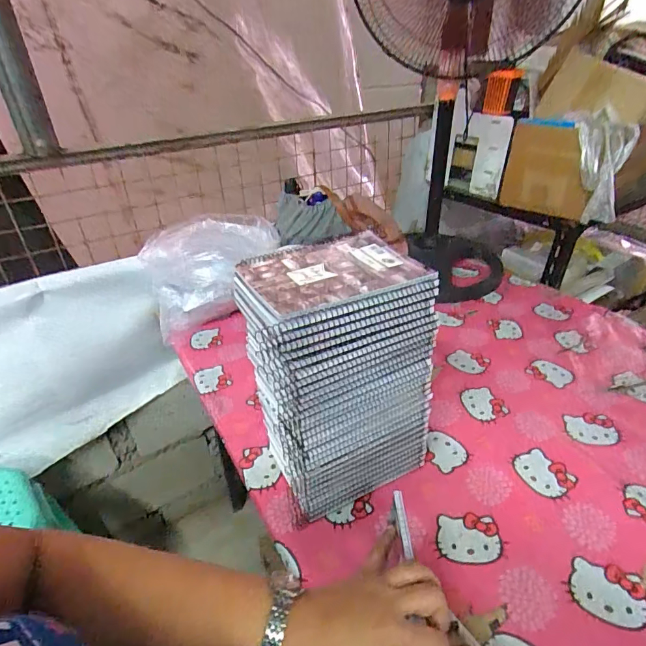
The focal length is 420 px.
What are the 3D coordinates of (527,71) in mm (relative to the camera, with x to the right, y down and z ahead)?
(569, -699, 1166)

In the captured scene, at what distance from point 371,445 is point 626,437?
1.459 feet

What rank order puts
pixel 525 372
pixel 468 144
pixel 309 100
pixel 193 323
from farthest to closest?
1. pixel 309 100
2. pixel 468 144
3. pixel 193 323
4. pixel 525 372

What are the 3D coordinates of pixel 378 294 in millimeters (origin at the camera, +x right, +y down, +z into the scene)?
(60, -31, 452)

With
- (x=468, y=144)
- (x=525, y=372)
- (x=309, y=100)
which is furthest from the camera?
(x=309, y=100)

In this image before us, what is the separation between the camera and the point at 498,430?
2.308 feet

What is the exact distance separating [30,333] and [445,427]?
86.0 cm

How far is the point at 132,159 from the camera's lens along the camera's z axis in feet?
2.799

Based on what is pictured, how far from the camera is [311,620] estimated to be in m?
0.327

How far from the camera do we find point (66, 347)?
0.923 metres

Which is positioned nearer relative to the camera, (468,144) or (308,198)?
(308,198)

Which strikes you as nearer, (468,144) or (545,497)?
(545,497)

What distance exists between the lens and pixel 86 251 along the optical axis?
0.936 meters

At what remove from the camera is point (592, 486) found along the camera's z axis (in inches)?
23.85

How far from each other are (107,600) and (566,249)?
1.131 m

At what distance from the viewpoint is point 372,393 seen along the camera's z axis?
20.15 inches

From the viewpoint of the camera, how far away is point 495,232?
5.153 feet

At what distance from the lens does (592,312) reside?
0.976 metres

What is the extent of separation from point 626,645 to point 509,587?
0.117 meters

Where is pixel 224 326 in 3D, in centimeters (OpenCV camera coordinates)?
(-22.8, 0.8, 97.3)

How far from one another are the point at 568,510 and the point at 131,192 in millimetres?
975

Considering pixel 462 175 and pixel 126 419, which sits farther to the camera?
pixel 462 175

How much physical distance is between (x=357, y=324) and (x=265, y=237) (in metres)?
0.624
